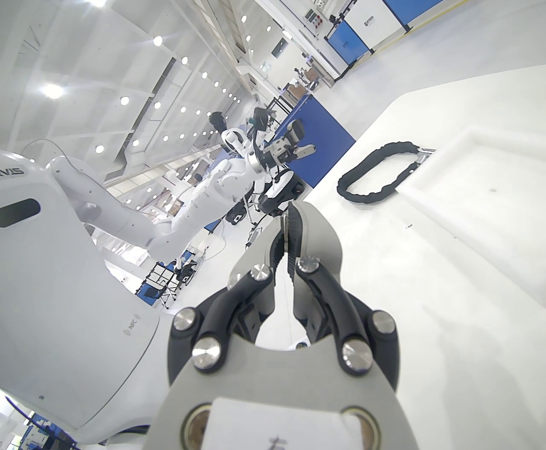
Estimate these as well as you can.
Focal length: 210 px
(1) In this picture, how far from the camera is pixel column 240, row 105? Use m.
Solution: 6.168 m, roughly.
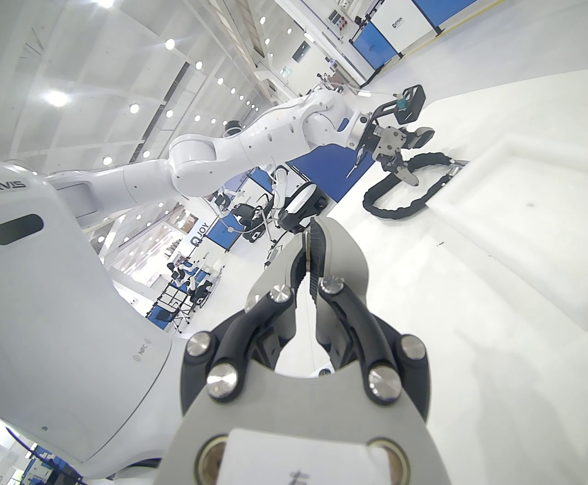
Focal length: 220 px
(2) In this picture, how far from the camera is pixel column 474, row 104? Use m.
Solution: 0.497 m, roughly.
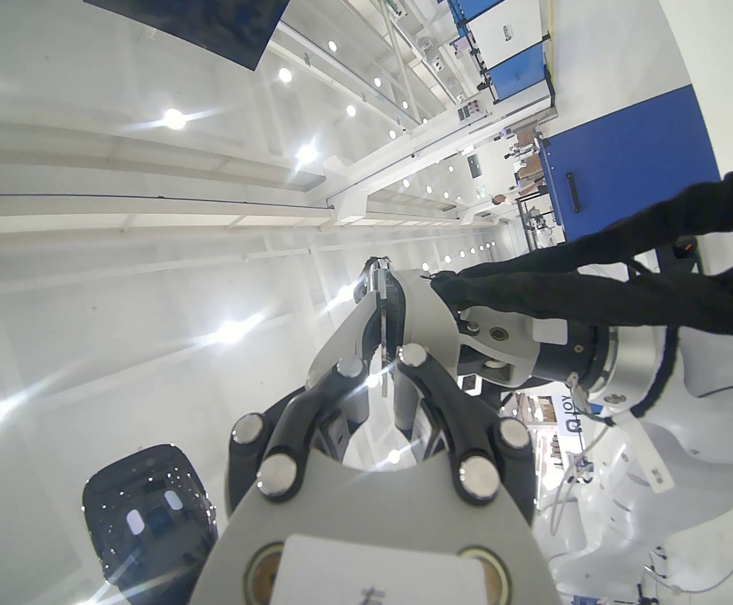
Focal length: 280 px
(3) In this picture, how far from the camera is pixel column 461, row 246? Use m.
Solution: 7.167 m, roughly.
